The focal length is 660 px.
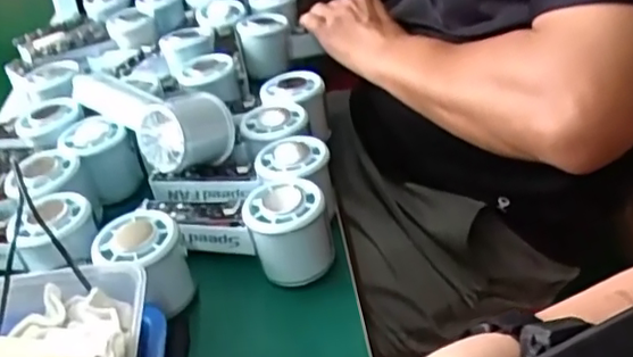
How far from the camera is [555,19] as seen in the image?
0.478 meters

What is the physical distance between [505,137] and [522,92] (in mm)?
40

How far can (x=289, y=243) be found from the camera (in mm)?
452

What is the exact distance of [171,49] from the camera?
70.1cm

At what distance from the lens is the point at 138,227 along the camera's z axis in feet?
1.462

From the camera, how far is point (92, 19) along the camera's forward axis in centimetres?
83.1

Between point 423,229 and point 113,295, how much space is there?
0.392m

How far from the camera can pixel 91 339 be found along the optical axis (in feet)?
1.198

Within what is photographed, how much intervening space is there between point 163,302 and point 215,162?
0.466 ft

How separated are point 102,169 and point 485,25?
375 mm

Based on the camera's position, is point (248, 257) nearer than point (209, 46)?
Yes

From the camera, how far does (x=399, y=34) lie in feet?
2.280

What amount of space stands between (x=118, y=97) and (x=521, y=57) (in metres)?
0.330

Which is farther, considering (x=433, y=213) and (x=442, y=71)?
(x=433, y=213)

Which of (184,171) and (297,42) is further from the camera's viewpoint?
(297,42)

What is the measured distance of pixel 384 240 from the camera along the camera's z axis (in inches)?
29.26

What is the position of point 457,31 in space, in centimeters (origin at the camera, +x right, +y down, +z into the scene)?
(14.0, -14.7, 66.2)

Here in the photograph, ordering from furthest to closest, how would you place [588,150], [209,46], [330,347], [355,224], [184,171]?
[355,224] > [209,46] > [184,171] > [588,150] > [330,347]

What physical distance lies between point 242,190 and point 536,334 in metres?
0.302

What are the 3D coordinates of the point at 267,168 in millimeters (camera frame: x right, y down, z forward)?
(-37, -7, 500)

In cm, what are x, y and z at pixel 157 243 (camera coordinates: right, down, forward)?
(-10.5, 4.3, 43.7)

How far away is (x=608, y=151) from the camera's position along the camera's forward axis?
479 mm

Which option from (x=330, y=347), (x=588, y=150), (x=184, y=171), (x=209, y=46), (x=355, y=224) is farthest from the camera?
(x=355, y=224)
